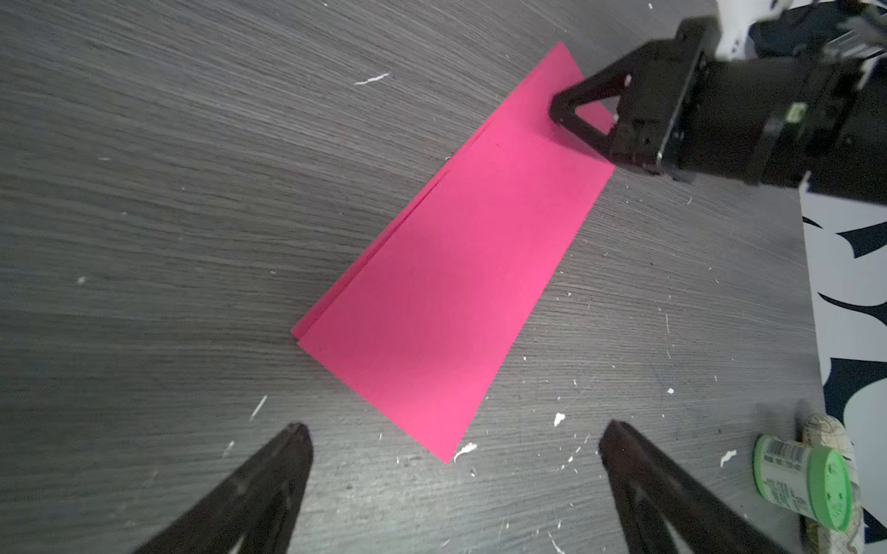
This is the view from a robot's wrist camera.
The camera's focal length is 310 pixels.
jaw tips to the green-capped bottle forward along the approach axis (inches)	5
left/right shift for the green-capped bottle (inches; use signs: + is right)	+14
